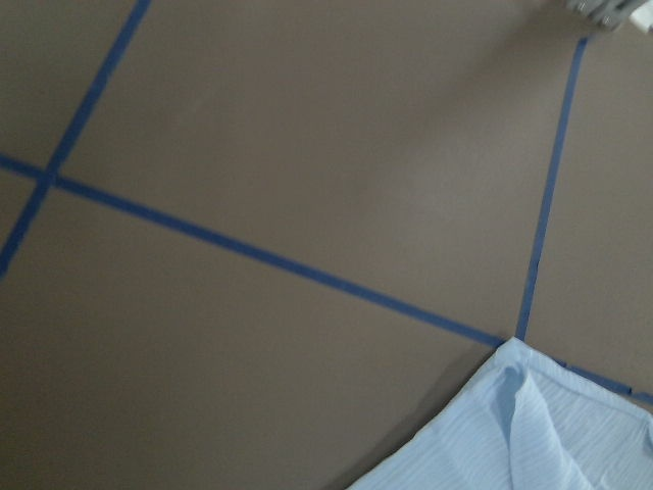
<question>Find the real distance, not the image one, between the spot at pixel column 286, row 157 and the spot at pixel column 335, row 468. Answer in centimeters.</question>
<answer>24.3 cm</answer>
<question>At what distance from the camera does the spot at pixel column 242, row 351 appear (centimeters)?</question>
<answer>34.9 cm</answer>
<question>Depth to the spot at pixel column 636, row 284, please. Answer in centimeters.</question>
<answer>45.7 cm</answer>
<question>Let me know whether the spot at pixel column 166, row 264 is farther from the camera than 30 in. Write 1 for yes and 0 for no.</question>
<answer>0</answer>
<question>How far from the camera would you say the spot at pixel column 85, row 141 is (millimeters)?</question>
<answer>349 mm</answer>
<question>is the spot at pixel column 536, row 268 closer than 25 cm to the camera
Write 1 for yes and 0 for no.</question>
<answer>0</answer>
